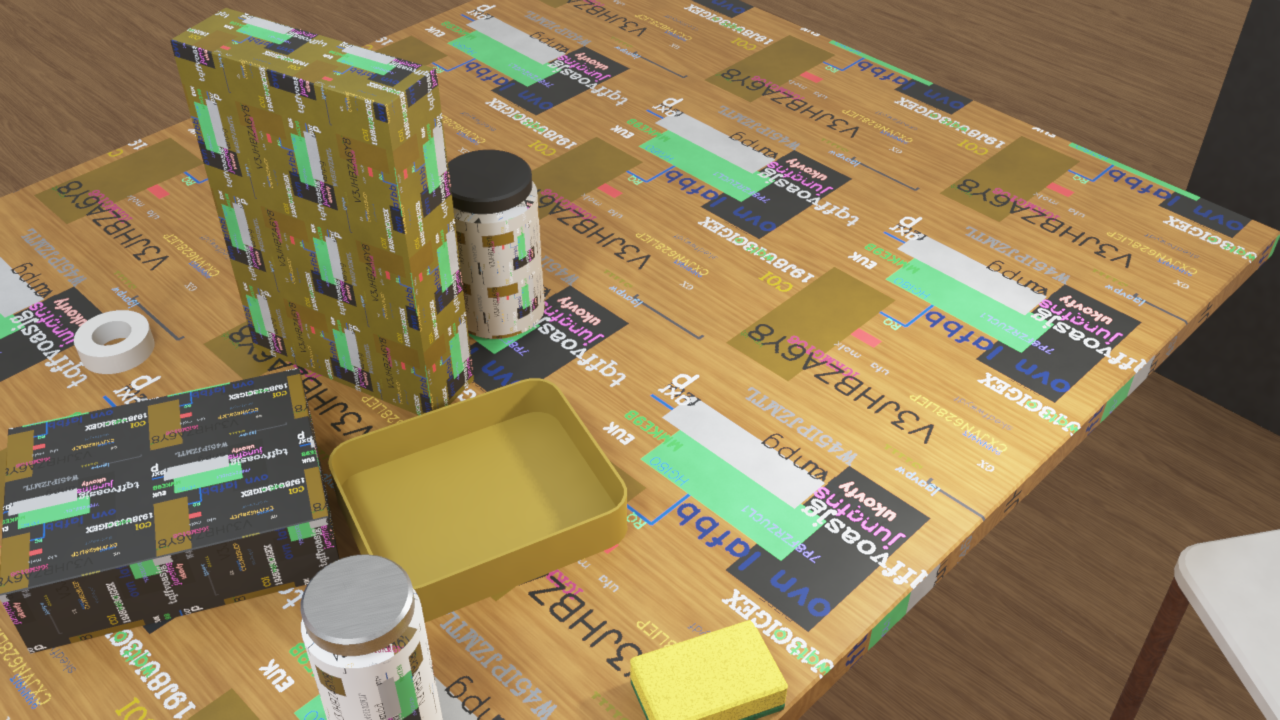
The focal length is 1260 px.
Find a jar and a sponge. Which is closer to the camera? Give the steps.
Jar: at (497, 242), depth ≈ 99.7 cm
Sponge: at (710, 678), depth ≈ 79.0 cm
Comparison: 79.0 < 99.7
Answer: sponge
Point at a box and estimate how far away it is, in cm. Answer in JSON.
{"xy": [162, 509], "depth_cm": 84.5}
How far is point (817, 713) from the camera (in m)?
1.88
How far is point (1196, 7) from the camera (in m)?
3.58
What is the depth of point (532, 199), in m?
1.00
